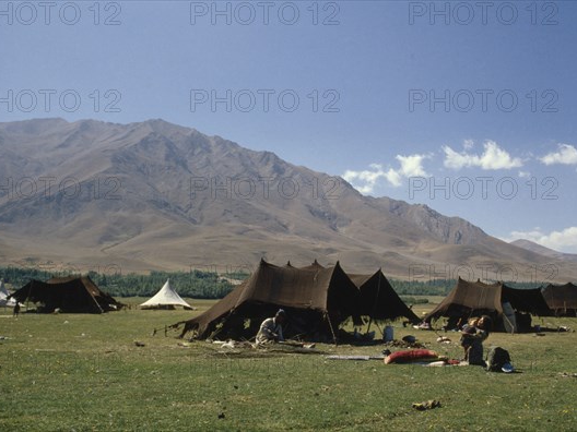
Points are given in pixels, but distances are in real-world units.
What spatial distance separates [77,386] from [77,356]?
5957 millimetres

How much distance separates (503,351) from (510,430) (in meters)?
7.54

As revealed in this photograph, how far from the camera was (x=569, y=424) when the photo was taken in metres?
11.1

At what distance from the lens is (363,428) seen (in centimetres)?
1050

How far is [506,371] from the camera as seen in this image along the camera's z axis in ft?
56.7

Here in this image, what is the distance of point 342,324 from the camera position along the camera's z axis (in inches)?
1079

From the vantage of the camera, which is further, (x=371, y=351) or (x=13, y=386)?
(x=371, y=351)

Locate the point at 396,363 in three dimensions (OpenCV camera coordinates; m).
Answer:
(3.43, 4.72, 18.81)

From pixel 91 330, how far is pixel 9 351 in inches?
409

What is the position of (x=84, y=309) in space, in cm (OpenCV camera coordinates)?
(-1583, 727, 4627)

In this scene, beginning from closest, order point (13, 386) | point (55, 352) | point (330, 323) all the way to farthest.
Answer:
1. point (13, 386)
2. point (55, 352)
3. point (330, 323)

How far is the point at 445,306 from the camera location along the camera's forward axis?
36.8m

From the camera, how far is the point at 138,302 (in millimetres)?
66630

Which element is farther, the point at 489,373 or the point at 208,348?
the point at 208,348

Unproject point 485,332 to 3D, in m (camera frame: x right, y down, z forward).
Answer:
(6.27, 3.71, 18.75)

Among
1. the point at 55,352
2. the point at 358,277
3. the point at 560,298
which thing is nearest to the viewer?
the point at 55,352

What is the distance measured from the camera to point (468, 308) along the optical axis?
1400 inches

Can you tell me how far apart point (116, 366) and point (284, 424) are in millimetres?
8367

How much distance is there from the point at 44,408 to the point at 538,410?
9.89m

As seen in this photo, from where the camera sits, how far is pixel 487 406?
12454 millimetres

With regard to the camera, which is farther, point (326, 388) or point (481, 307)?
point (481, 307)

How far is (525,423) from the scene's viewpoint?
11.1m

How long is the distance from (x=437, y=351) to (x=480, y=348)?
4.07 metres
